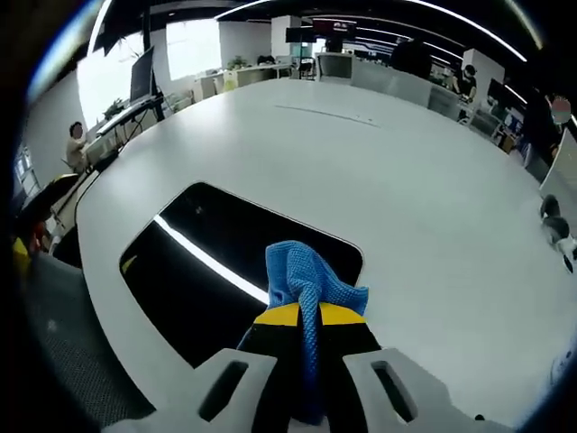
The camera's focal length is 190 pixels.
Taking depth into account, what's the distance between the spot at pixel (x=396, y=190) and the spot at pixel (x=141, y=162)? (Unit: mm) It comes to 494 mm.
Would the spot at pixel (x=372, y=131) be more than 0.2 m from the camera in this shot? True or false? true
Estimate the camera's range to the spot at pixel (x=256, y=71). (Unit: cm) I'd say 312.7 cm.
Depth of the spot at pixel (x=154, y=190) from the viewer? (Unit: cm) The spot at pixel (x=154, y=190) sits about 22.8 cm away.
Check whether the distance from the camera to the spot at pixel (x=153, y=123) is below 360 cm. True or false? true
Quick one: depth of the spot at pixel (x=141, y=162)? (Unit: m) Estimated at 0.302 m.
